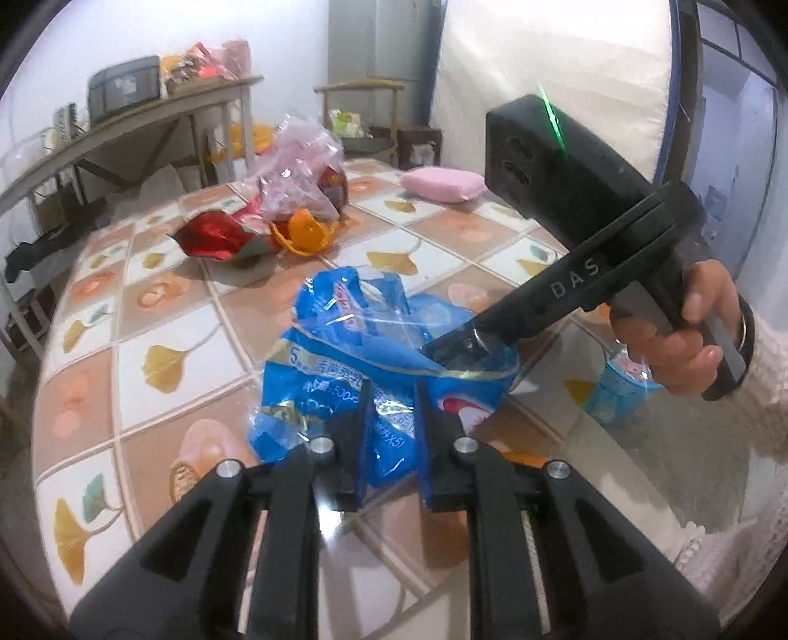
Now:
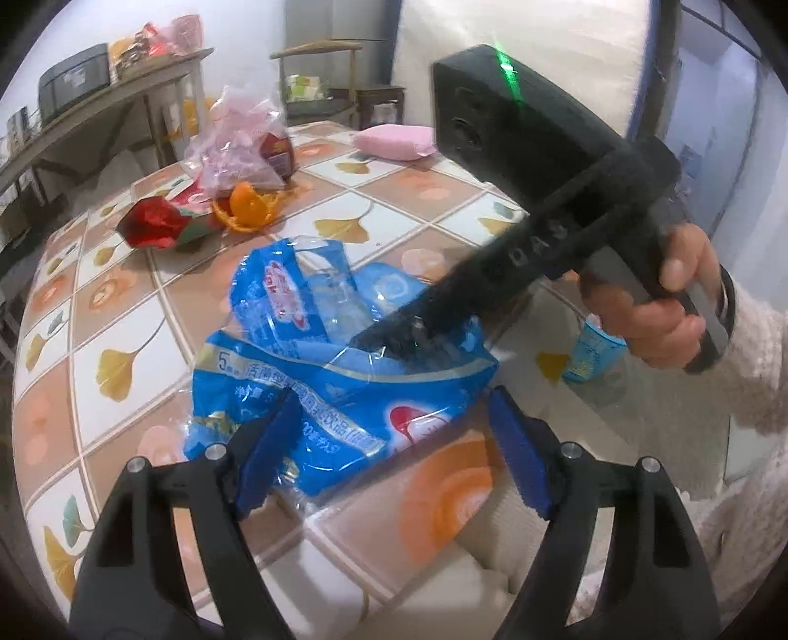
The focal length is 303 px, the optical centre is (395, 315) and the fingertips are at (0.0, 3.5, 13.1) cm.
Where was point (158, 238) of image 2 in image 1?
[216, 250]
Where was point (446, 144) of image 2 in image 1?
[496, 183]
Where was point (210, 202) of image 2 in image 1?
[267, 224]
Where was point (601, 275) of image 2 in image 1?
[629, 308]
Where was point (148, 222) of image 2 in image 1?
[207, 234]
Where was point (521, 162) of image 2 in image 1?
[561, 203]
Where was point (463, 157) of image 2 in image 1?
[511, 196]
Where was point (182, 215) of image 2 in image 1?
[244, 232]
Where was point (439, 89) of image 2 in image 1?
[492, 137]
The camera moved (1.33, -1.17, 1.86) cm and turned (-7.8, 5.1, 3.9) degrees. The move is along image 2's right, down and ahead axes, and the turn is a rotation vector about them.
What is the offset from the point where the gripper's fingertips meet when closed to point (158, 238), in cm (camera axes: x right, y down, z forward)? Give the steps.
Match in image 1: (216, 250)
Lens distortion: too large to triangulate
Depth ~ 18.8 cm
Right of the camera ~ -19.7 cm
Down from the camera ~ -6.4 cm
From the fingertips = (right, down, depth) - fingertips = (-19.7, -6.4, 18.8) - (0.0, 3.5, 13.1) = (-19.7, -9.9, 5.7) cm
Between the fingers? no
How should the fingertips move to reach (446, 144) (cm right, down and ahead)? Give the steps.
Match in image 1: (496, 183)
Lens distortion: too large to triangulate
Depth ~ 15.1 cm
Right of the camera ~ 2.9 cm
Down from the camera ~ -9.8 cm
From the fingertips = (right, down, depth) - fingertips = (2.9, -9.8, 15.1) - (0.0, 3.5, 13.1) = (2.9, -13.3, 2.0) cm
Between the fingers? no
